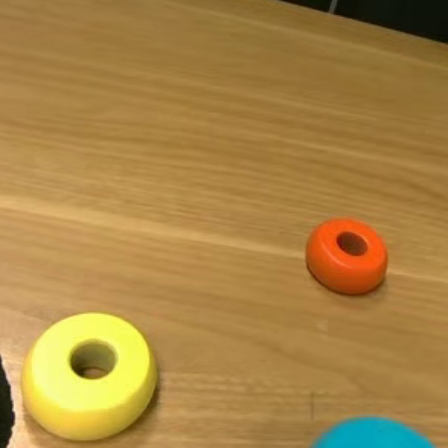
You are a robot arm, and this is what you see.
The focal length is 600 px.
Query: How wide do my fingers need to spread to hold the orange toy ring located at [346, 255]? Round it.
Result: 4cm
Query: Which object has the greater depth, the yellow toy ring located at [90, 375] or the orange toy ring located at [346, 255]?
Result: The orange toy ring
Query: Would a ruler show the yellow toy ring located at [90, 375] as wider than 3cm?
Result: Yep
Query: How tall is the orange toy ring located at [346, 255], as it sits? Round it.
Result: 2cm
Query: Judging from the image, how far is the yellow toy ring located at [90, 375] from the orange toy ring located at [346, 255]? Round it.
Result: 13cm
